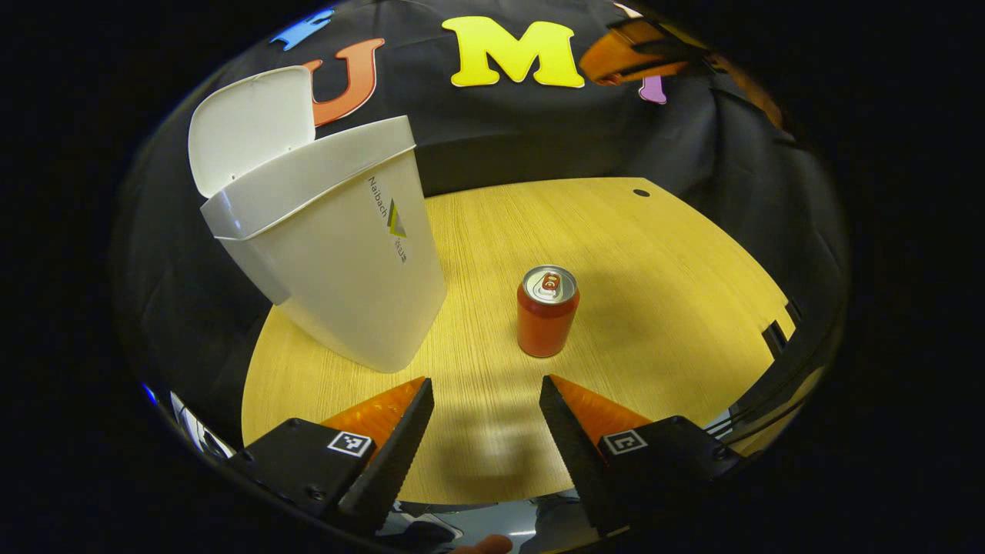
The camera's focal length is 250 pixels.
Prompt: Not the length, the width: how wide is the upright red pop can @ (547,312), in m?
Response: I'd say 0.05 meters.

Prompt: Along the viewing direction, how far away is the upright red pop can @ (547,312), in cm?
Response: It's roughly 21 centimeters from the lens.

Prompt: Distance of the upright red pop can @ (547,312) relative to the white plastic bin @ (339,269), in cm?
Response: Roughly 18 centimeters in a straight line.

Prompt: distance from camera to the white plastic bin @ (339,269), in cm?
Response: 16 centimeters or so.

